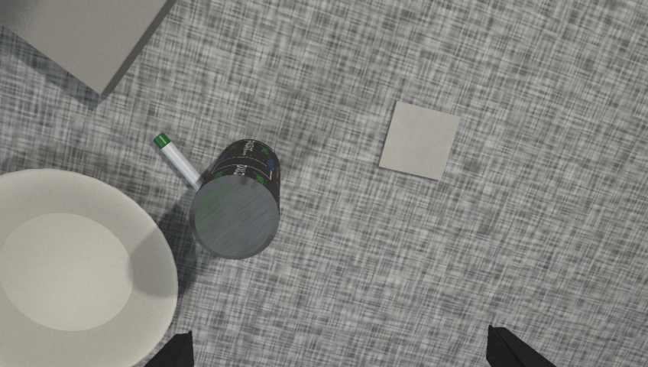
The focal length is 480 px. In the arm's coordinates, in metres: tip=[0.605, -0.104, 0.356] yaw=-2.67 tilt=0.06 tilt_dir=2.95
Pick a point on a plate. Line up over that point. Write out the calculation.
Plate: pixel (79, 273)
Going straight down, the gripper lands at: (302, 154)
Offset right in the picture: about -0.195 m
Offset up in the picture: about -0.101 m
Picture right, in the arm's axes = (cos(yaw), sin(yaw)) = (cos(-2.67), sin(-2.67)) = (-0.891, -0.454)
Picture up, in the arm's axes = (-sin(yaw), cos(yaw)) = (0.454, -0.891)
Move = offset right * picture right + offset up * picture up = -0.195 * (-0.891, -0.454) + (-0.101) * (0.454, -0.891) = (0.128, 0.179) m
New position = tip + move = (0.605, -0.104) + (0.128, 0.179) = (0.733, 0.075) m
Distance to move = sqrt(0.128^2 + 0.179^2) = 0.220 m
Already lined up (within 0.02 m)? 0.220 >= 0.02, so no
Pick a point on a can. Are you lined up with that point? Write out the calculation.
Can: pixel (238, 202)
Going straight down, the gripper lands at: (302, 154)
Offset right in the picture: about -0.042 m
Offset up in the picture: about -0.001 m
Picture right, in the arm's axes = (cos(yaw), sin(yaw)) = (cos(-2.67), sin(-2.67)) = (-0.891, -0.454)
Picture up, in the arm's axes = (-sin(yaw), cos(yaw)) = (0.454, -0.891)
Move = offset right * picture right + offset up * picture up = -0.042 * (-0.891, -0.454) + (-0.001) * (0.454, -0.891) = (0.037, 0.020) m
New position = tip + move = (0.605, -0.104) + (0.037, 0.020) = (0.642, -0.084) m
Distance to move = sqrt(0.037^2 + 0.020^2) = 0.042 m
Lined up (within 0.02 m)? 0.042 >= 0.02, so no
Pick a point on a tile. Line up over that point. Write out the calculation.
Tile: pixel (419, 141)
Going straight down, the gripper lands at: (302, 154)
Offset right in the picture: about 0.100 m
Offset up in the picture: about 0.011 m
Picture right, in the arm's axes = (cos(yaw), sin(yaw)) = (cos(-2.67), sin(-2.67)) = (-0.891, -0.454)
Picture up, in the arm's axes = (-sin(yaw), cos(yaw)) = (0.454, -0.891)
Move = offset right * picture right + offset up * picture up = 0.100 * (-0.891, -0.454) + 0.011 * (0.454, -0.891) = (-0.084, -0.055) m
New position = tip + move = (0.605, -0.104) + (-0.084, -0.055) = (0.521, -0.159) m
Distance to move = sqrt((-0.084)^2 + (-0.055)^2) = 0.100 m
Already lined up (within 0.02 m)? 0.100 >= 0.02, so no
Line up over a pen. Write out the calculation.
Pen: pixel (179, 160)
Going straight down, the gripper lands at: (302, 154)
Offset right in the picture: about -0.102 m
Offset up in the picture: about -0.002 m
Picture right, in the arm's axes = (cos(yaw), sin(yaw)) = (cos(-2.67), sin(-2.67)) = (-0.891, -0.454)
Picture up, in the arm's axes = (-sin(yaw), cos(yaw)) = (0.454, -0.891)
Move = offset right * picture right + offset up * picture up = -0.102 * (-0.891, -0.454) + (-0.002) * (0.454, -0.891) = (0.090, 0.048) m
New position = tip + move = (0.605, -0.104) + (0.090, 0.048) = (0.695, -0.056) m
Distance to move = sqrt(0.090^2 + 0.048^2) = 0.102 m
Already lined up (within 0.02 m)? 0.102 >= 0.02, so no
